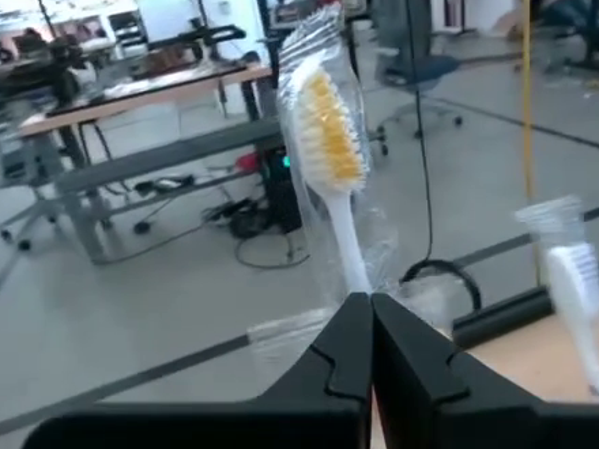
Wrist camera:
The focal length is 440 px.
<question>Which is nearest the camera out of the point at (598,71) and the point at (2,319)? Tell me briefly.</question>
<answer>Should be the point at (2,319).</answer>
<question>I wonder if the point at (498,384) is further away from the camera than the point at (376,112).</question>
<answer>nope</answer>
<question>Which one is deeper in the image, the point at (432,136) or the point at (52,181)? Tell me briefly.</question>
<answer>The farther one is the point at (432,136).</answer>
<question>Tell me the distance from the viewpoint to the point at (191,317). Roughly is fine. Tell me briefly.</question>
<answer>That's 6 feet.</answer>
